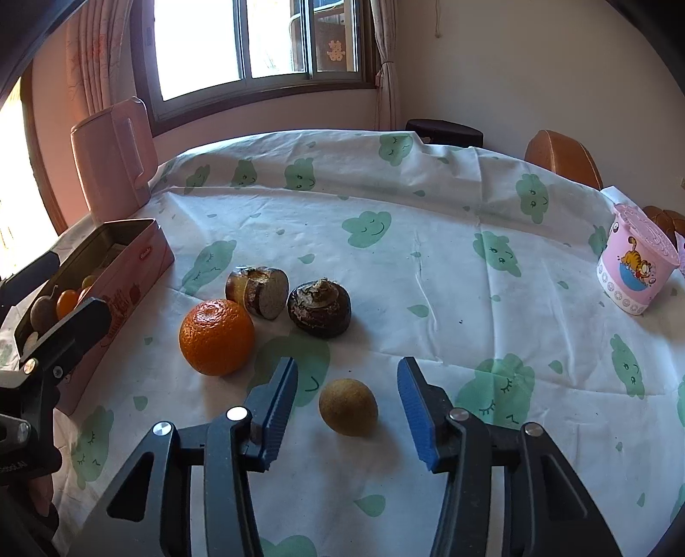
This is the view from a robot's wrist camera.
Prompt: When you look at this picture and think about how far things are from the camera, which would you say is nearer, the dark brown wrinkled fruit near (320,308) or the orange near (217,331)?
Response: The orange.

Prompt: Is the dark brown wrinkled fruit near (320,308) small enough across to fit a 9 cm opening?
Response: Yes.

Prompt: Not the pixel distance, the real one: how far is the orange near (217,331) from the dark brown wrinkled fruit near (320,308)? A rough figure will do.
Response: 6 cm.

